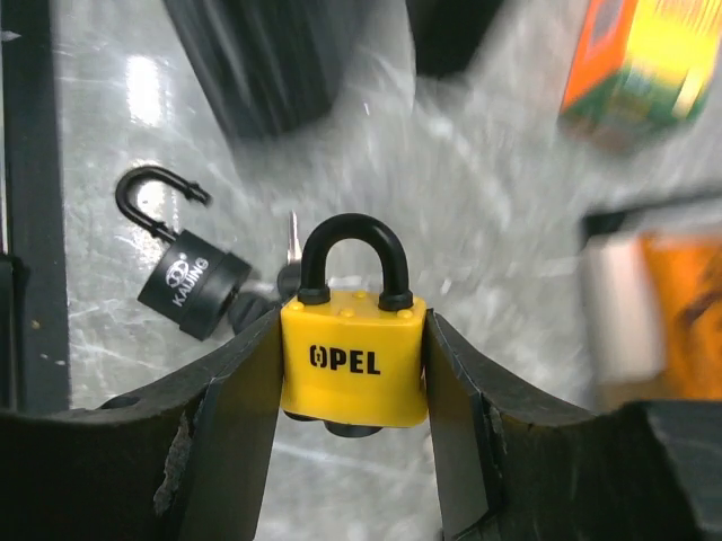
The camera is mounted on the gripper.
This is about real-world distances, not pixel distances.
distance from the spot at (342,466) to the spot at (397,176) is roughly 211 mm
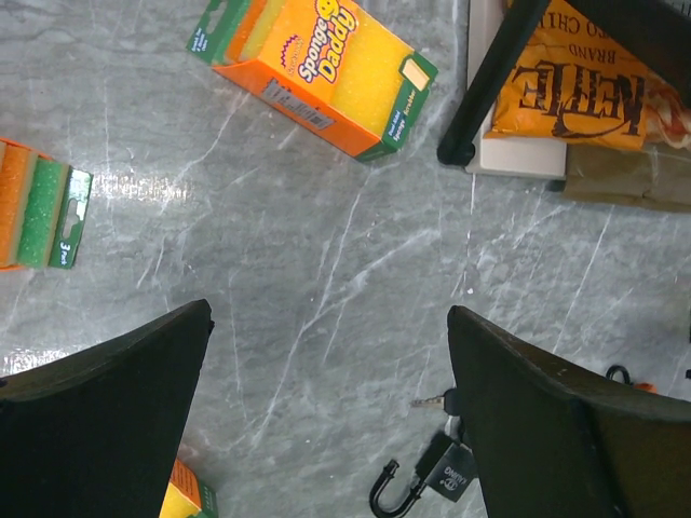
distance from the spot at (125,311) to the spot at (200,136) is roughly 140 mm
